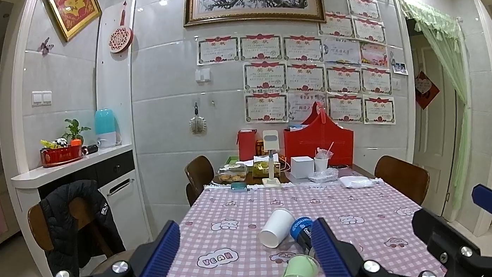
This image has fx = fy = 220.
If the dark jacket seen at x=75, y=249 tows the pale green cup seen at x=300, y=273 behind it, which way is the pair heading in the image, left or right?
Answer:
Left
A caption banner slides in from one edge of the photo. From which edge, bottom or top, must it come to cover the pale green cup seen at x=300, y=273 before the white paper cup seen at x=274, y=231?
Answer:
Bottom
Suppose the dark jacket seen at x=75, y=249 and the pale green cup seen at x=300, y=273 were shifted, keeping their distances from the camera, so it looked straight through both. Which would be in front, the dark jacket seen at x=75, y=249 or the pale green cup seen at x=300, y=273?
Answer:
The pale green cup
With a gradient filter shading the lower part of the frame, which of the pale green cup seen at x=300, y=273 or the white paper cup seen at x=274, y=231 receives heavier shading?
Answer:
The pale green cup
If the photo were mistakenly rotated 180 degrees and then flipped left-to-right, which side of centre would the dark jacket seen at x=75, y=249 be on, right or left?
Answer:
Left
